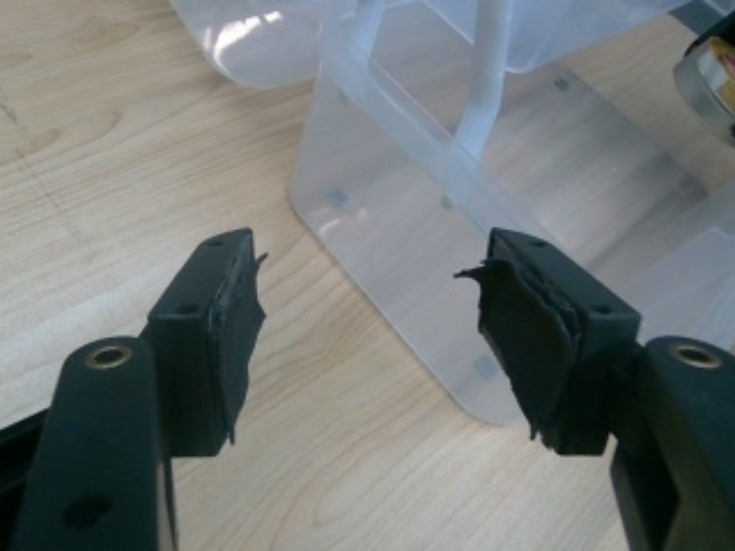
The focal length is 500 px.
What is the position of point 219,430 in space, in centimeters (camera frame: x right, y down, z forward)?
(-2.5, 2.6, 8.1)

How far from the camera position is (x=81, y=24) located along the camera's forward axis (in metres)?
0.29

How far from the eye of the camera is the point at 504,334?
0.339ft

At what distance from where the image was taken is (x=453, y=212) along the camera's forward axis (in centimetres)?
18.8

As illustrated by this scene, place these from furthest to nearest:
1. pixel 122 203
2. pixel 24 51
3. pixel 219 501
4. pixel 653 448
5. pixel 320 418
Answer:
pixel 24 51, pixel 122 203, pixel 320 418, pixel 219 501, pixel 653 448

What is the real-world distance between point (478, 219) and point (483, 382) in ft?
0.35

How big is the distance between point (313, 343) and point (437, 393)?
64mm

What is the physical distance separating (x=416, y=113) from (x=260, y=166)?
0.13 meters

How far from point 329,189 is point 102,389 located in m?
0.18

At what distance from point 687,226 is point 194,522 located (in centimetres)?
36.8

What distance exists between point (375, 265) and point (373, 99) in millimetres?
84

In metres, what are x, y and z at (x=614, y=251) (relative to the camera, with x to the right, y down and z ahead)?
(0.159, -0.016, 0.333)

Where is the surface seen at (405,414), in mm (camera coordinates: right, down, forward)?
(17, 63, 229)

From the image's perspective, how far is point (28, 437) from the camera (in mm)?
66

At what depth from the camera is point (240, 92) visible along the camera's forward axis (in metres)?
0.30

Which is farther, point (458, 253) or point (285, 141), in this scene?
point (285, 141)

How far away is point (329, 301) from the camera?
0.807ft

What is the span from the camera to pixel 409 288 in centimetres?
24.3

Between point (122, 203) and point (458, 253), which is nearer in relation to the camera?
point (458, 253)

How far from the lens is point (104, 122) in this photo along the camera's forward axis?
25.7cm

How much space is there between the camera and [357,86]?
7.25 inches

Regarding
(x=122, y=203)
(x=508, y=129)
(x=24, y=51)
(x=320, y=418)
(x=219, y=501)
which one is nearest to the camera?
(x=219, y=501)
